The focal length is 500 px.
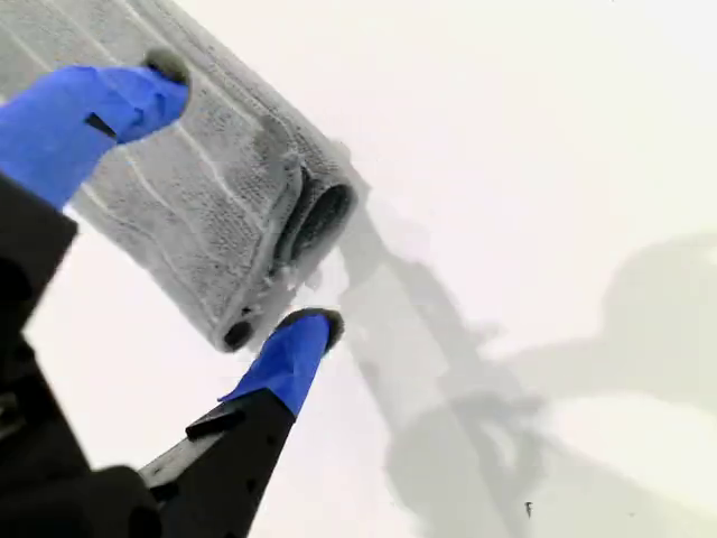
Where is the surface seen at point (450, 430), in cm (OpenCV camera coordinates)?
(3.5, 6.5, 20.2)

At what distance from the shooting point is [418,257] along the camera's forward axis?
0.631 ft

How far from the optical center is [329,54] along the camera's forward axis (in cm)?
18.4

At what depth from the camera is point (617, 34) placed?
0.473ft

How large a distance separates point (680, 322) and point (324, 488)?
0.543ft

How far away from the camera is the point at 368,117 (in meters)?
0.185

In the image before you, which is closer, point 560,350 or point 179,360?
point 560,350

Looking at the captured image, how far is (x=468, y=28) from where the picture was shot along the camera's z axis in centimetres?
16.1

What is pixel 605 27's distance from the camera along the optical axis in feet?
0.475

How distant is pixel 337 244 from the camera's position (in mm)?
205

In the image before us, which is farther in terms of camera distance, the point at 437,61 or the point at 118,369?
the point at 118,369

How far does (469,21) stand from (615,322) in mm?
108

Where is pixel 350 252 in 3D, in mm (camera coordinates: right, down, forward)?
(-5, -6, 204)

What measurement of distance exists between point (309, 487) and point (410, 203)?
0.477 feet

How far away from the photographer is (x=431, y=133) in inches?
6.95

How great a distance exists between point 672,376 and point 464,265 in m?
0.075

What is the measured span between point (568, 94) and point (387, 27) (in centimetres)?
6.4

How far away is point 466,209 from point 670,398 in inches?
3.53

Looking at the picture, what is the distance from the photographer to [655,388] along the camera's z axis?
16.5 centimetres

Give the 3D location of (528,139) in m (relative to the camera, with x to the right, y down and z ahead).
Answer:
(0.053, -0.041, 0.163)

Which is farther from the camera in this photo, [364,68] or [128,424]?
[128,424]
